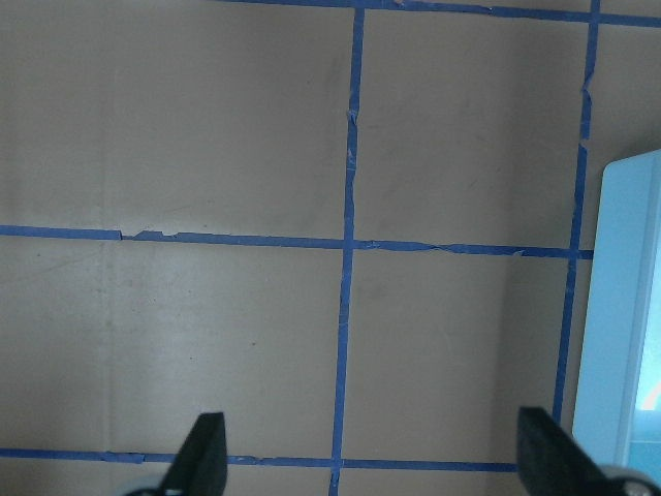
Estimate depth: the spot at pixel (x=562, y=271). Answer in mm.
I'd say 508 mm.
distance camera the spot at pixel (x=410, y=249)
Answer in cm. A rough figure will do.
I'd say 50 cm.
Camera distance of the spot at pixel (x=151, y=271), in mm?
Its depth is about 496 mm.
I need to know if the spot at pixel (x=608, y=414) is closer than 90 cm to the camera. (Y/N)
Y
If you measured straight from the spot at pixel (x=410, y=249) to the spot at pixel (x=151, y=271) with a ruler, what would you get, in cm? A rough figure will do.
Straight line: 27 cm.
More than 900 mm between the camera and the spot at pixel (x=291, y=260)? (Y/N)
N
